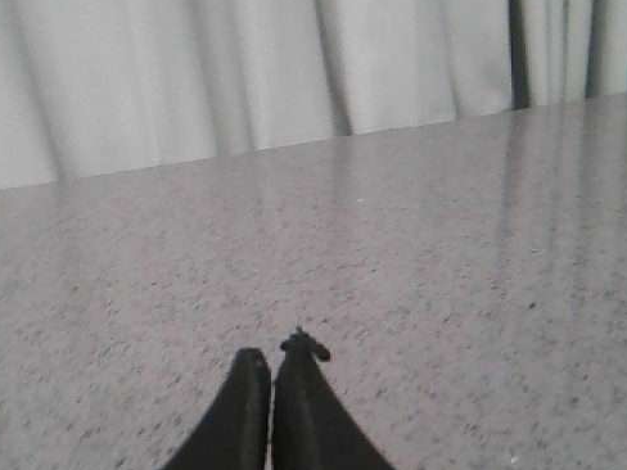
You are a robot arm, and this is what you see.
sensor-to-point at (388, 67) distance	67.0 centimetres
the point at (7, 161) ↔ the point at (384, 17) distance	39.3 centimetres
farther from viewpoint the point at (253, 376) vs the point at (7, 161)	The point at (7, 161)
